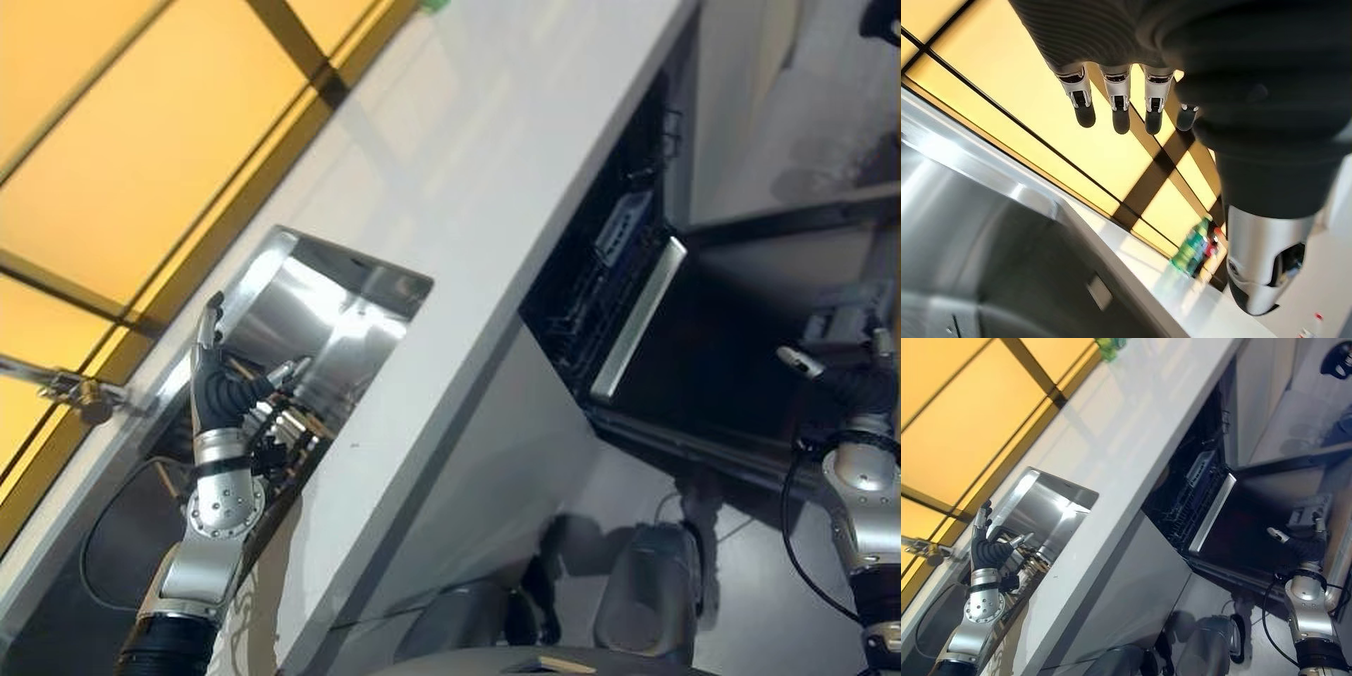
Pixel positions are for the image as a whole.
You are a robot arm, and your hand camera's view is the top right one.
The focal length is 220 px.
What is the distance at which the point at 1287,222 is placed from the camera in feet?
0.227

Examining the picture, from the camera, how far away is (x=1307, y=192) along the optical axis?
6.3 centimetres

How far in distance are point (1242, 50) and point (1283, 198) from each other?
0.043 metres

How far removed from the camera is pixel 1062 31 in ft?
0.233

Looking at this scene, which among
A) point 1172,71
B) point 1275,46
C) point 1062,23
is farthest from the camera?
point 1172,71

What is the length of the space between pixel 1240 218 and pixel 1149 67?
0.328ft

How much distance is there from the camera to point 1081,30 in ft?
0.227

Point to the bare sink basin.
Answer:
(978, 239)

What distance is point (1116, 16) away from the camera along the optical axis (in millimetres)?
61

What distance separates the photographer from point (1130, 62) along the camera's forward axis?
0.081 meters

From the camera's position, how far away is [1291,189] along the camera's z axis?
63 mm

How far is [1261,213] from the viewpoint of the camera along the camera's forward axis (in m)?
0.071

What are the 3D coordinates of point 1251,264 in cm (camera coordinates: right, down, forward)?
(4.6, 3.2, 8.4)

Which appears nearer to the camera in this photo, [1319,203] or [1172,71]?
[1319,203]

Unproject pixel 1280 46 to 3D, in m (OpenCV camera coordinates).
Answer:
(0.031, -0.028, 0.046)

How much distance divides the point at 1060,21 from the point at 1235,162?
6.8 cm

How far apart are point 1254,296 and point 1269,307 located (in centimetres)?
1.3

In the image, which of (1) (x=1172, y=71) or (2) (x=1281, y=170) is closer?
(2) (x=1281, y=170)
